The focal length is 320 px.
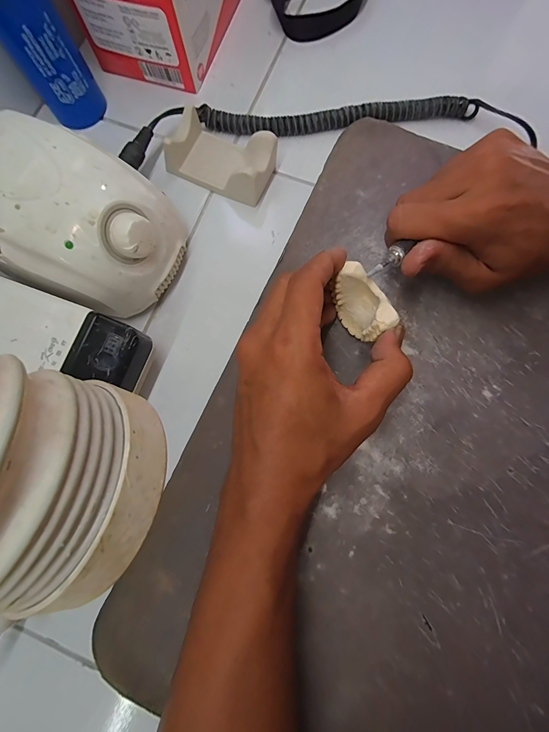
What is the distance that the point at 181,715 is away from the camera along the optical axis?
16.9 centimetres

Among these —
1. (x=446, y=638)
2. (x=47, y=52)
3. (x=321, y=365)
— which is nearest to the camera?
(x=321, y=365)

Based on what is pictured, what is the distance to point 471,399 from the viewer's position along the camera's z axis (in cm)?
24.0

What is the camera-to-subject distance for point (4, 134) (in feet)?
0.658

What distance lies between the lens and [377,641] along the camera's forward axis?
0.214 m

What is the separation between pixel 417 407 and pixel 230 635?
0.616 ft

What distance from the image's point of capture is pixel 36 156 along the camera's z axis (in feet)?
0.649

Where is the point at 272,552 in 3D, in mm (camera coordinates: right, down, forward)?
(-1, 103, 176)

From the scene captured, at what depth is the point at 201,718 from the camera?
166 mm

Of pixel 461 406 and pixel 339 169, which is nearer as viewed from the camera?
pixel 461 406

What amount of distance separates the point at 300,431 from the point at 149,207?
18.6 centimetres

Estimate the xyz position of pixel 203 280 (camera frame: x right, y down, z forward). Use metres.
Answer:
(-0.059, -0.072, 0.265)

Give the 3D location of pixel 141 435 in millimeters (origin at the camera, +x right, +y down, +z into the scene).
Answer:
(-37, 19, 87)

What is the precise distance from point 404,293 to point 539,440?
14.7 centimetres

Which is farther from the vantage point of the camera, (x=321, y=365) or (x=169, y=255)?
(x=169, y=255)

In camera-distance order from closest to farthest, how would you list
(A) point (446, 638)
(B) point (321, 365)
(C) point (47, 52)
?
(B) point (321, 365)
(A) point (446, 638)
(C) point (47, 52)

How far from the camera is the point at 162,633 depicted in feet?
0.710

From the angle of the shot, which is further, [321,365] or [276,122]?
[276,122]

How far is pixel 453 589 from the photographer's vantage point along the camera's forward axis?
218 millimetres

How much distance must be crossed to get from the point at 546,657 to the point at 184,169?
1.477ft

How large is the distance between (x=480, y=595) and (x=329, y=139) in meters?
0.382

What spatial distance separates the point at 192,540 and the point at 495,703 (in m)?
0.222

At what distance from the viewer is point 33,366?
0.184 meters
